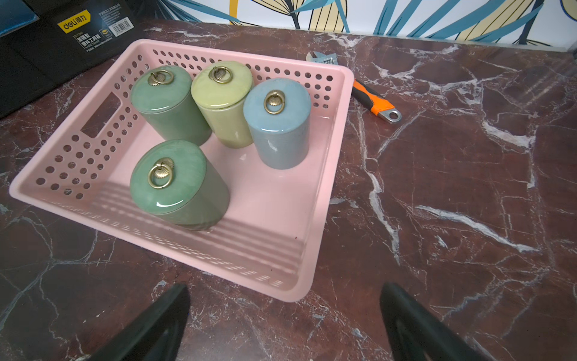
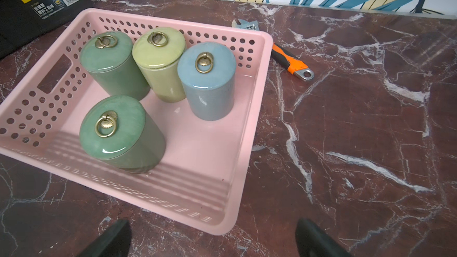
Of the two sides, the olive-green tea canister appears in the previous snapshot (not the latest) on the left.
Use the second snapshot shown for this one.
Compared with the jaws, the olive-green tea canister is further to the left in the image.
